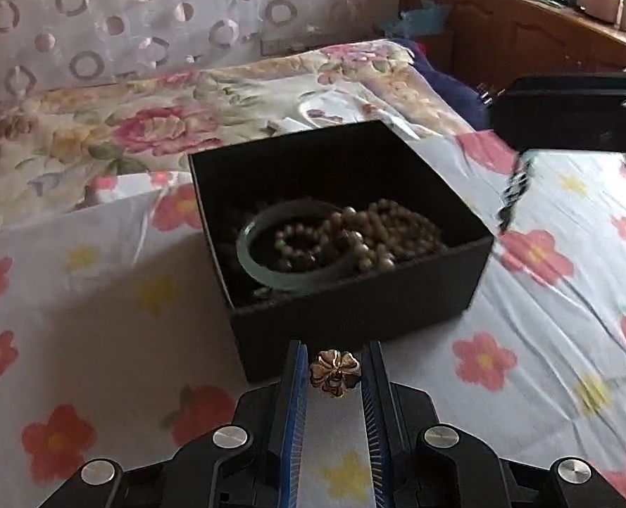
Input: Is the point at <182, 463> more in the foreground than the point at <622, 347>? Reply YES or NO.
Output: YES
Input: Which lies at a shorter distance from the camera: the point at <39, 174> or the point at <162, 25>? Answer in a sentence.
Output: The point at <39, 174> is closest.
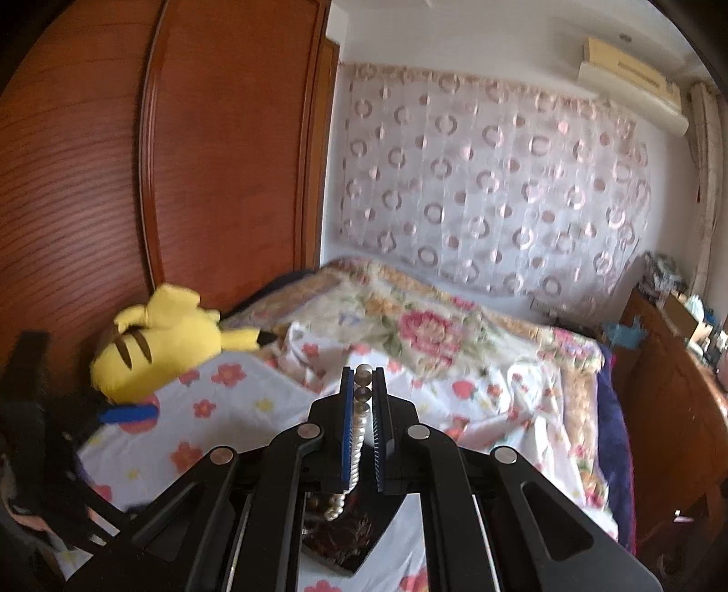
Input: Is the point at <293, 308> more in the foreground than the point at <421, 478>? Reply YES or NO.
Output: NO
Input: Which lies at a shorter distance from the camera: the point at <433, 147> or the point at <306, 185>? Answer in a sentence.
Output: The point at <306, 185> is closest.
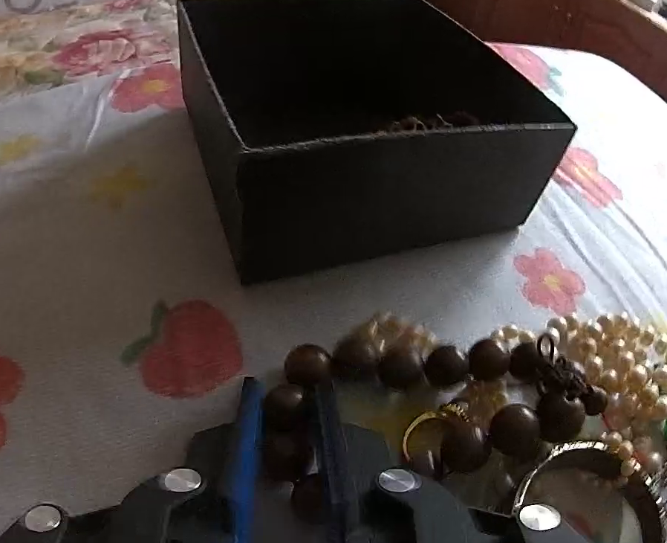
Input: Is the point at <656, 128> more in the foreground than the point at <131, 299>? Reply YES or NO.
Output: NO
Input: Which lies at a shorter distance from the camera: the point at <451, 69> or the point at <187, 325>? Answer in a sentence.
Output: The point at <187, 325> is closest.
